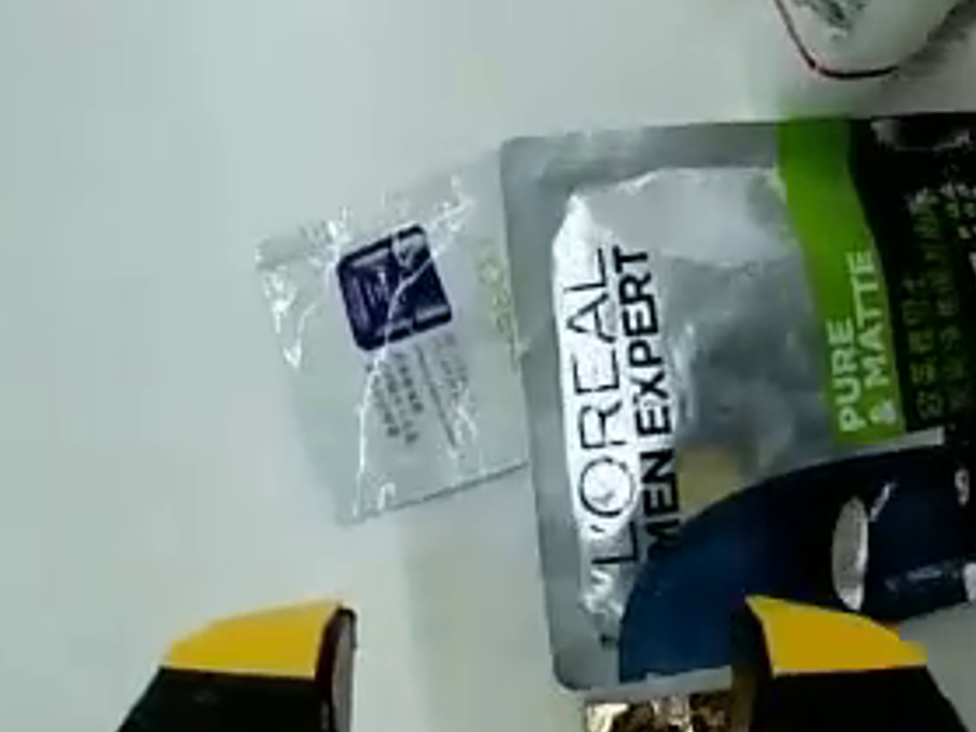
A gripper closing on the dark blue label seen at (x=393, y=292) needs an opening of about 2.0 centimetres.
